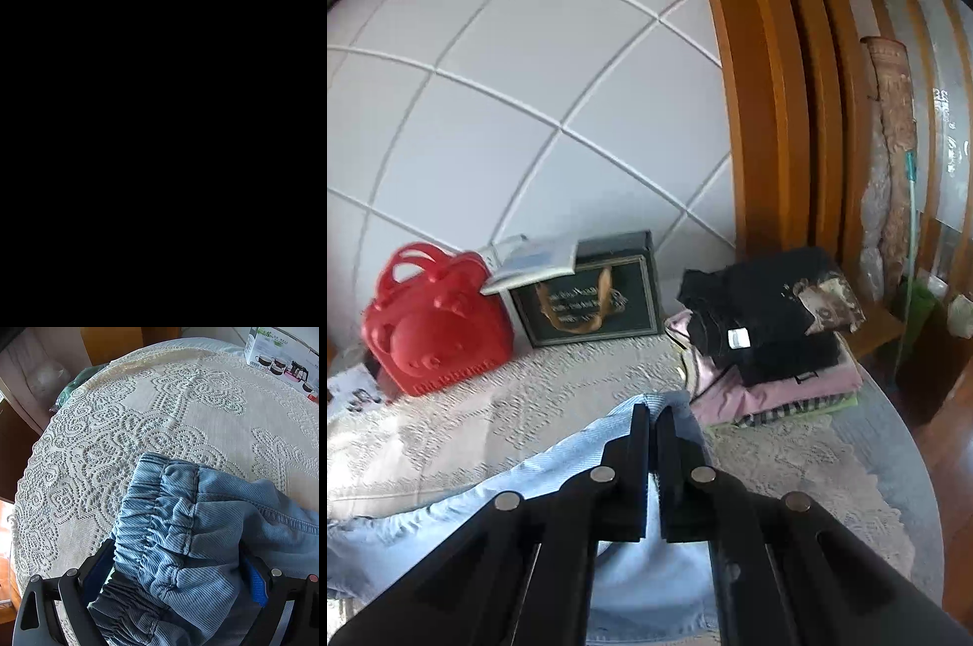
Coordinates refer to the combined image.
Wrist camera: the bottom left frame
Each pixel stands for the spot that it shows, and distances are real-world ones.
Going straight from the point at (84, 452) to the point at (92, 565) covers 13.7 cm.
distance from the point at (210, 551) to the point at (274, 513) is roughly 6.8 cm
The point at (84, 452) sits 16.6 cm from the camera.
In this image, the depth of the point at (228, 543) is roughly 7.9 cm.
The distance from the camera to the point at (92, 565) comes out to 7.5 cm.
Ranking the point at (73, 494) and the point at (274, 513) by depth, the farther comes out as the point at (73, 494).
